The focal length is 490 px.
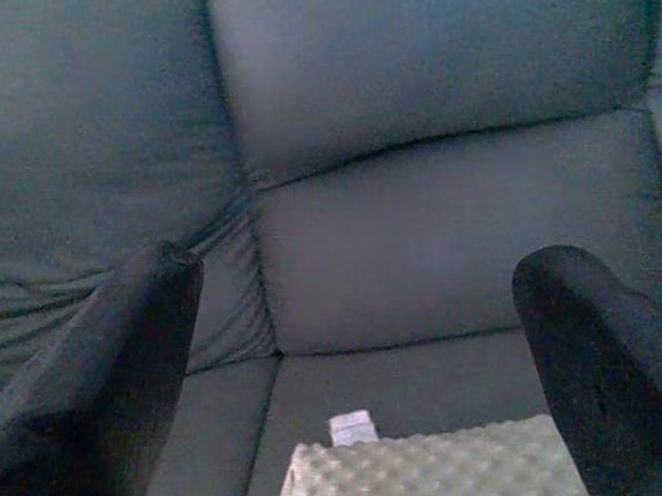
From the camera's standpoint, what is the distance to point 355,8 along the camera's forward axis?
1.846 ft

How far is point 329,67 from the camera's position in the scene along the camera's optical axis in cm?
58.9

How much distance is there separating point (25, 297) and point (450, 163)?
23.67 inches

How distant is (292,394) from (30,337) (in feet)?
1.24

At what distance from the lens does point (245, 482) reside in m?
0.52

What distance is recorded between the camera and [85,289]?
2.175ft

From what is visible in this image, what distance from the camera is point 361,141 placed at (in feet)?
2.09

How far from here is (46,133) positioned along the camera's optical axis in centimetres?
59.6

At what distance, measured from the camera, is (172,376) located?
3.38 inches

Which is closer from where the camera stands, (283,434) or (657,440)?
(657,440)

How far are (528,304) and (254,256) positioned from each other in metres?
0.62

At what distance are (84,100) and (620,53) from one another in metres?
0.65

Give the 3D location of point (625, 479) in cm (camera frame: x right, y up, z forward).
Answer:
(4.1, -3.2, 6.8)

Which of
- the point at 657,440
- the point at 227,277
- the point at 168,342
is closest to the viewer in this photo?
the point at 657,440

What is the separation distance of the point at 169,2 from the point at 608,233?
2.002 feet

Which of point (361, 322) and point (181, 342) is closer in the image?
point (181, 342)

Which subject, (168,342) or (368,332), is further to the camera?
(368,332)

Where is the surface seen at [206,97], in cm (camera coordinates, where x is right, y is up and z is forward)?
(-16.2, 19.6, 63.5)

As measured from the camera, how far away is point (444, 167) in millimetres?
634

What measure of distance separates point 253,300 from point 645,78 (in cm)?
58.1

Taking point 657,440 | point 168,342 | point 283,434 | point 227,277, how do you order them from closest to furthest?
point 657,440 → point 168,342 → point 283,434 → point 227,277

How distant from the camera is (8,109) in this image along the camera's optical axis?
1.931 ft

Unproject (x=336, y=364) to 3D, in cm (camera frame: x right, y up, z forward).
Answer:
(0.7, -15.6, 65.4)
